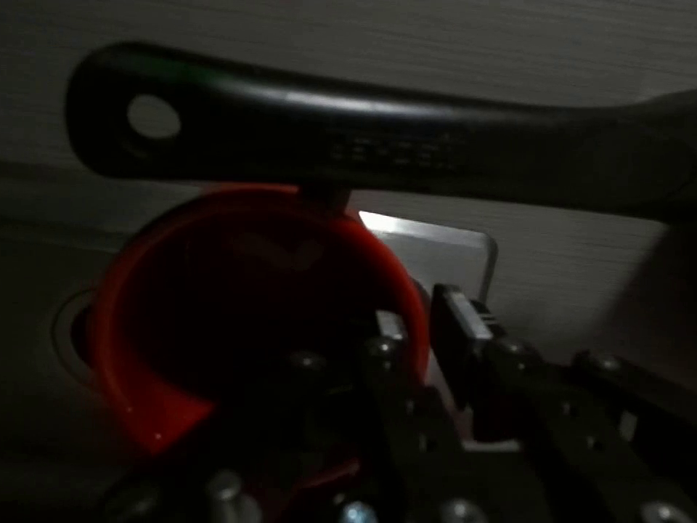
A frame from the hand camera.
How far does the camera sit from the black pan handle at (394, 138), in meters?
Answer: 0.124 meters
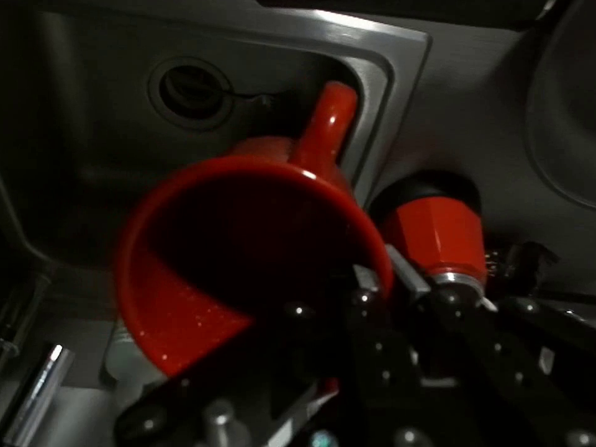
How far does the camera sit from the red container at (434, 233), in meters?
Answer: 0.433 meters
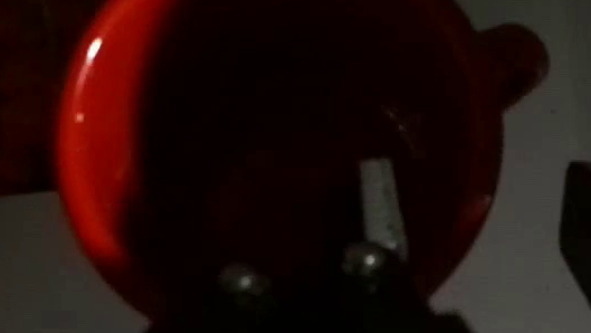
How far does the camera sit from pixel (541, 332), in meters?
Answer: 0.283 meters
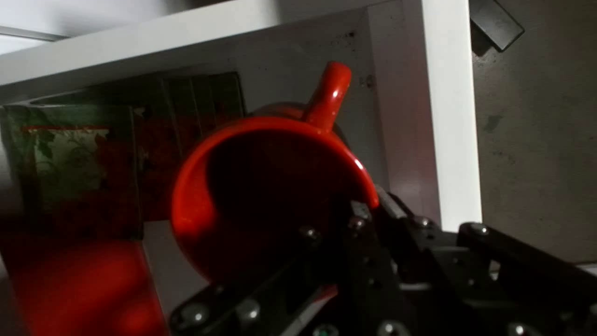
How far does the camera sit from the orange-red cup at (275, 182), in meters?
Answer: 0.210 meters
